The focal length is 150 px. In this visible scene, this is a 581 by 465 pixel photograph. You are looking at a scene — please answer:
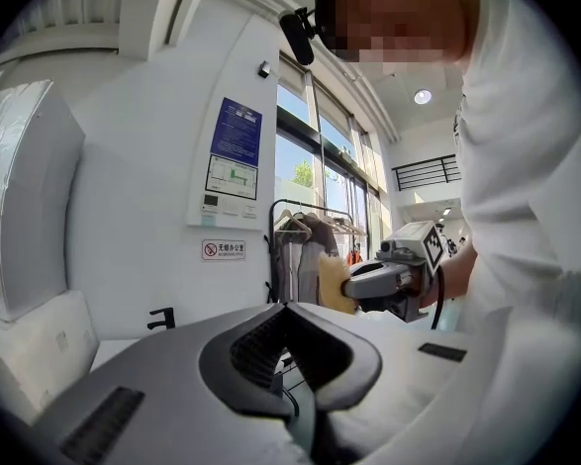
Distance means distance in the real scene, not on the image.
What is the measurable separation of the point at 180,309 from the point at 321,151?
2163 mm

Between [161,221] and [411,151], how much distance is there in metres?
5.962

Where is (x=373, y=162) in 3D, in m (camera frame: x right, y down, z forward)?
(2.348, -1.936, 3.640)

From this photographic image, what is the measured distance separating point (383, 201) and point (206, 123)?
410.7 centimetres

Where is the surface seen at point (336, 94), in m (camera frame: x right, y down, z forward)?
(1.119, -3.265, 2.666)

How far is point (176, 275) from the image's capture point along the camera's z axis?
1.952 ft

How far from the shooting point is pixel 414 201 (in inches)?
139.16

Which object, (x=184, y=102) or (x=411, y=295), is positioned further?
(x=184, y=102)

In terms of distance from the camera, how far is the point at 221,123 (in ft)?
2.344

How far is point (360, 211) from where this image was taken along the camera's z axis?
8.896ft

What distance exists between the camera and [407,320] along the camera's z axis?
0.634ft

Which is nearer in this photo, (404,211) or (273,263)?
(273,263)

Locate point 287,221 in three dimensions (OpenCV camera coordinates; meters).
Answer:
(-0.021, -0.083, 1.079)

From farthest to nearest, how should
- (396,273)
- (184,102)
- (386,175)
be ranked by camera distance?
1. (386,175)
2. (184,102)
3. (396,273)

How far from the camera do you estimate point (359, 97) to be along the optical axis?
2768mm

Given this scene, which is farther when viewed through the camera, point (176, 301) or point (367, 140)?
point (367, 140)

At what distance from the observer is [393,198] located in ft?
12.227

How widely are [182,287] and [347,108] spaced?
4720 mm

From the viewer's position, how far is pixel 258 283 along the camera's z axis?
0.869m

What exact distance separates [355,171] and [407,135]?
3.526 metres

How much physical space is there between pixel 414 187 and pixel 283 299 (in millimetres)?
4786

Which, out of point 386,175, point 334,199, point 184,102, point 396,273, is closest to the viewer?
point 396,273

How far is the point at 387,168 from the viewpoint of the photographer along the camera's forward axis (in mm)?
3743
